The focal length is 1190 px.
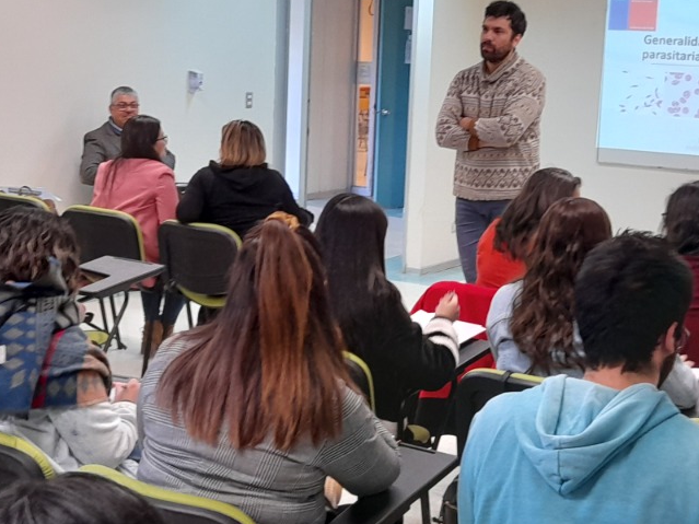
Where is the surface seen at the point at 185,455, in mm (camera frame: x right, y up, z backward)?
(-321, -378, -2325)

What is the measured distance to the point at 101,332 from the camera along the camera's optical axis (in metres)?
4.63

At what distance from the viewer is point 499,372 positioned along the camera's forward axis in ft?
9.65

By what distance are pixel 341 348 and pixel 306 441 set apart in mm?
255

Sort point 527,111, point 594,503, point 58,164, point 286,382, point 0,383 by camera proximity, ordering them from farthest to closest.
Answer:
point 58,164 → point 527,111 → point 0,383 → point 286,382 → point 594,503

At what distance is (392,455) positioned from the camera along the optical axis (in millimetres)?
2373

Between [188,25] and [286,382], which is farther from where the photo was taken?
[188,25]

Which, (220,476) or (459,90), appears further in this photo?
(459,90)

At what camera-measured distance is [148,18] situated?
26.3 feet

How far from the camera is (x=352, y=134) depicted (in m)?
11.3

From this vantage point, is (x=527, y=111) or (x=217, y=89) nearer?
(x=527, y=111)

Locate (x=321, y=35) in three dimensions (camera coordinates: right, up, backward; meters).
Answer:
(-0.25, 1.97, -10.29)

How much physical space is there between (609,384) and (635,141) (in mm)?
7009

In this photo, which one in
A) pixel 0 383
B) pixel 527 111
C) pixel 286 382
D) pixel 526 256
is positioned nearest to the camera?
pixel 286 382

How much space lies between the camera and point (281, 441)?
2.24 meters

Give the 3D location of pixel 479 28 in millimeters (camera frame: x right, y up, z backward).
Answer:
(974, 1746, -8869)

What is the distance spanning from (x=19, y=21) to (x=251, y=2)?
229 cm

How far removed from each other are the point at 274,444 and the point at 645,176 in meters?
6.77

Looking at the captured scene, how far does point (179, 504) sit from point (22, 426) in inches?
33.3

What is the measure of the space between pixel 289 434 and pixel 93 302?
203 inches

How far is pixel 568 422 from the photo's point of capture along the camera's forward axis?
178 cm

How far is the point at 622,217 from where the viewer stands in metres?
8.72

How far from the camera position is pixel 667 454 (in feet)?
5.62
